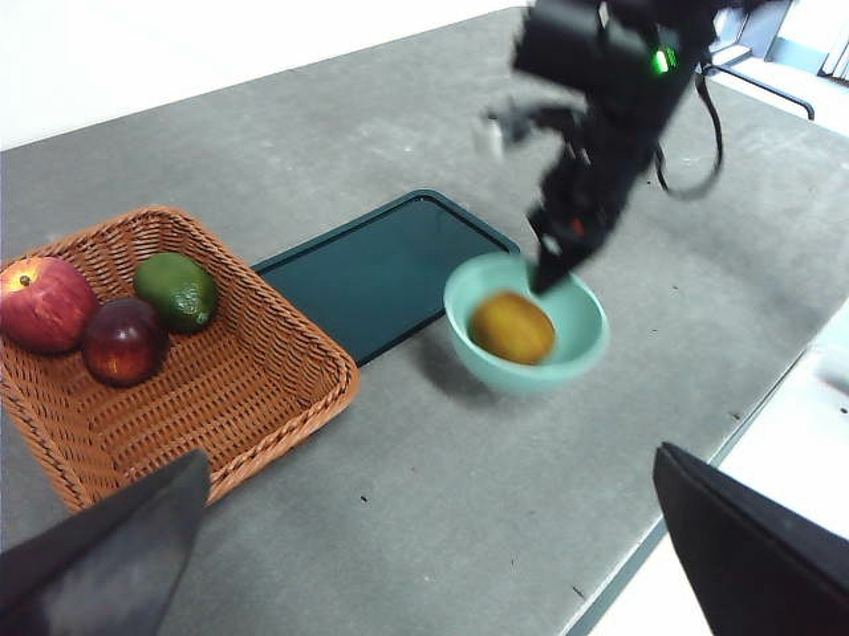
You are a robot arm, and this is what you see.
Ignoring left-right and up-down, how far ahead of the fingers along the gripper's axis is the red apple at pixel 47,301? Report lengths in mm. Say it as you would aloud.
three hundred twenty-one millimetres
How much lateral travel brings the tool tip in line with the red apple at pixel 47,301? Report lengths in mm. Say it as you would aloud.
left two hundred eighty-nine millimetres
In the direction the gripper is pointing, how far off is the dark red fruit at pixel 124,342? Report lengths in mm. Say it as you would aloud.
three hundred five millimetres
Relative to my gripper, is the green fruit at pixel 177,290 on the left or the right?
left
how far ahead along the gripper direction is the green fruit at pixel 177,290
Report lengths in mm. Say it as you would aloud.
three hundred fifty-eight millimetres
